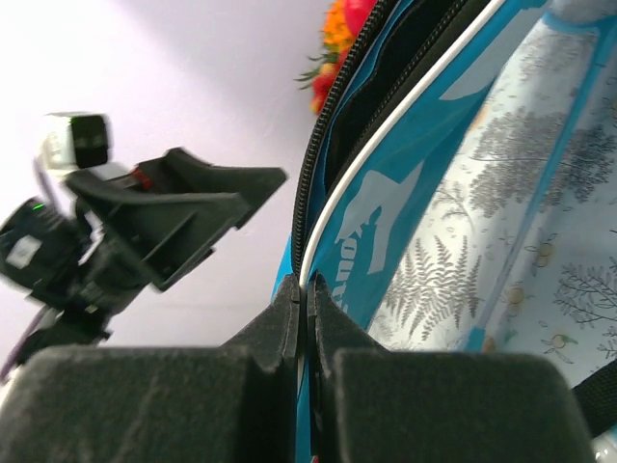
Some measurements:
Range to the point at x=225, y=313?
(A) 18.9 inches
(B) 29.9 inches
(B) 29.9 inches
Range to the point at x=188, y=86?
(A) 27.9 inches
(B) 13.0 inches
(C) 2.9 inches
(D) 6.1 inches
(A) 27.9 inches
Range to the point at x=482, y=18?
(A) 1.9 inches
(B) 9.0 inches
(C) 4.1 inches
(C) 4.1 inches
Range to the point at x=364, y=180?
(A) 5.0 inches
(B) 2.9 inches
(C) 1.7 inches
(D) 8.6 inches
(A) 5.0 inches
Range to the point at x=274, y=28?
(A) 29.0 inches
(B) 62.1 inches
(A) 29.0 inches
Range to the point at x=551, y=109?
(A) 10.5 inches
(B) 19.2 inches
(A) 10.5 inches
